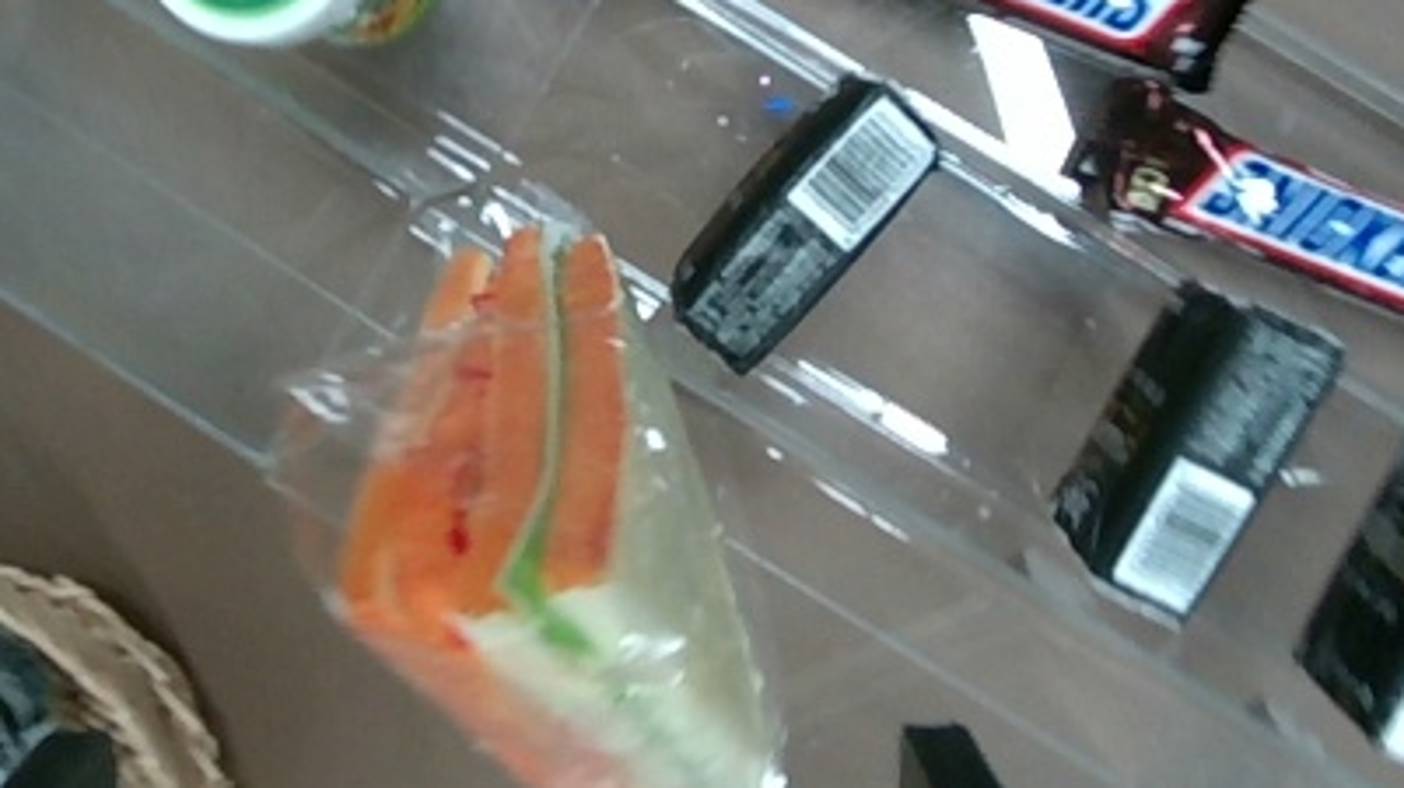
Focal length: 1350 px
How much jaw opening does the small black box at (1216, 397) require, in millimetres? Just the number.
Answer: 43
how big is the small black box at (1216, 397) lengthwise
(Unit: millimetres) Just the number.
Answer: 71
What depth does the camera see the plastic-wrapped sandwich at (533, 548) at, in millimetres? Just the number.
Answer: 212
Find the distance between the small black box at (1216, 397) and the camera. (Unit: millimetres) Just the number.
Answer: 306
